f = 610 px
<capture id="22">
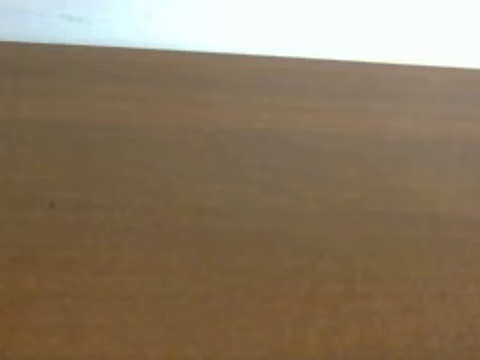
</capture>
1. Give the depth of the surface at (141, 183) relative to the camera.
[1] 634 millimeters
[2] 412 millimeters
2
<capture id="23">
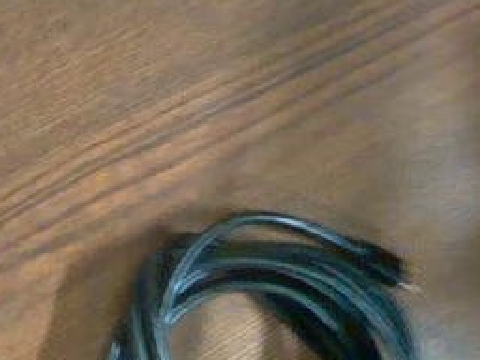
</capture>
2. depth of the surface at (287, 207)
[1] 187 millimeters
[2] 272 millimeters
2
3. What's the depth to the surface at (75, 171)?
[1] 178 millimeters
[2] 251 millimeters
2
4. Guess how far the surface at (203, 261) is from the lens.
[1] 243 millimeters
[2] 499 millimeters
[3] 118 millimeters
1
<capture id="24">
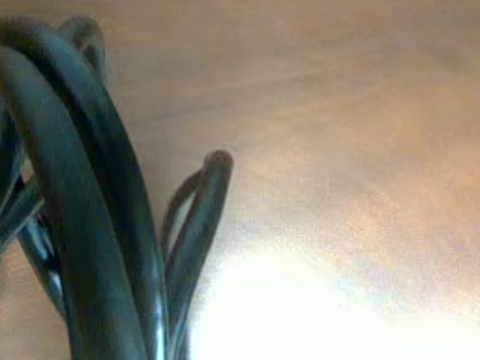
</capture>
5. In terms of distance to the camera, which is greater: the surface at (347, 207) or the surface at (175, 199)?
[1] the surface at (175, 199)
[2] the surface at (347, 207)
2
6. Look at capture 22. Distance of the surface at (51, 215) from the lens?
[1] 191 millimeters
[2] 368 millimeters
2
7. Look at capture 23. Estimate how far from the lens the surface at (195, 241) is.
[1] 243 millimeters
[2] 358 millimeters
1
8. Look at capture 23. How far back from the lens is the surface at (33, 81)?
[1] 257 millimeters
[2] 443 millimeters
1
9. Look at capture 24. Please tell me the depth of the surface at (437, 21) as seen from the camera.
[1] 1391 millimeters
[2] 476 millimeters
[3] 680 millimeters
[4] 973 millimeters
2
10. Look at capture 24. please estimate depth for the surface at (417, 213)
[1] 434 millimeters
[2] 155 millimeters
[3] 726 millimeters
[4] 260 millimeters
1
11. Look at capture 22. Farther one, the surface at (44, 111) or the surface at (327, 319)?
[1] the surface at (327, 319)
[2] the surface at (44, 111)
2
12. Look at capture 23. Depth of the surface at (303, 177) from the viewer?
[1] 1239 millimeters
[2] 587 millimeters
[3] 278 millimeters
3
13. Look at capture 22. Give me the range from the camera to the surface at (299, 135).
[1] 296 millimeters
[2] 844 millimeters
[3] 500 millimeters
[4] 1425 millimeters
3
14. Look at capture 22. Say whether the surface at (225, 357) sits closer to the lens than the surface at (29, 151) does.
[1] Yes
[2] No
1
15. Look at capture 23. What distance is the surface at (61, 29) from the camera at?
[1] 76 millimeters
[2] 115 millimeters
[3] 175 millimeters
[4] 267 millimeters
4
